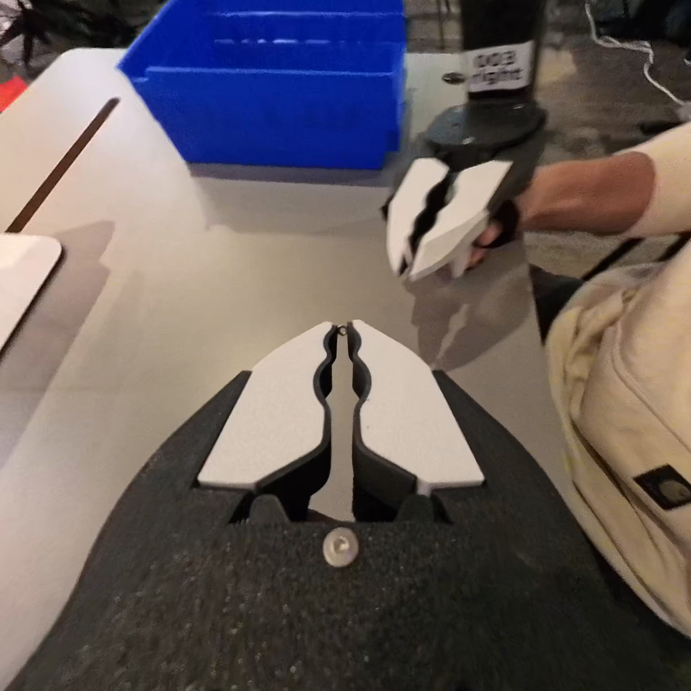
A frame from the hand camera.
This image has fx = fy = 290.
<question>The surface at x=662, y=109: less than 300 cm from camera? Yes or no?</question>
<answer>Yes.</answer>
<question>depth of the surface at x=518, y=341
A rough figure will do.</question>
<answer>Approximately 27 cm.</answer>
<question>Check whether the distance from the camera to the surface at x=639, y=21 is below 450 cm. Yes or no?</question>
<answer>Yes.</answer>
